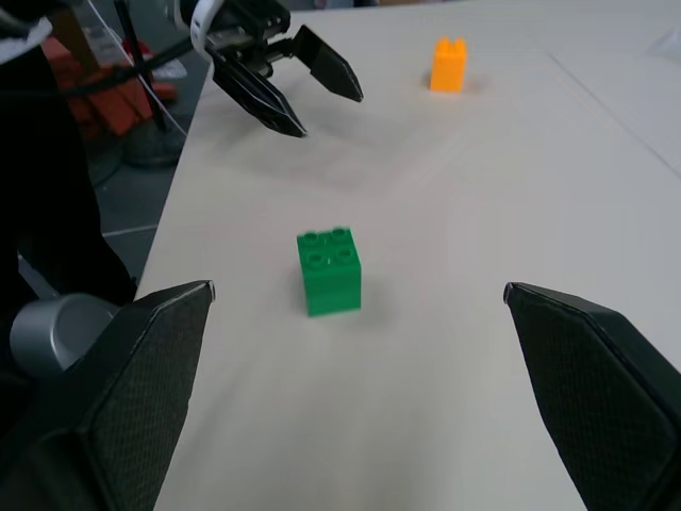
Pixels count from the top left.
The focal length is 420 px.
Can you tell how much farther the camera is from pixel <410, 296> than from pixel <320, 492> in centimeters? Spell it out. Eight centimetres.
How far into the scene is pixel <163, 393>, counting from the camera in centimeters? Spell it out. Seven centimetres.
How far from pixel <320, 492> is pixel <172, 391> in centimeters? Spell it out. Twelve centimetres.
Give me the depth of pixel <525, 49>. Report lengths in centimeters. Spell it out. Fifty centimetres.
What distance is pixel <470, 158> from the camera at in centimeters? Spell it out. Thirty-five centimetres.
Pixel <38, 383> — depth in centimeters? Spell it out. Thirty-four centimetres.
How far is pixel <172, 391> from where the picture was taken in centimeters? Spell it out. Eight centimetres.
Report the point-to-point distance between pixel <38, 383> and pixel <525, 49>. Report lengths in centimeters. Spell it out. Sixty-one centimetres.
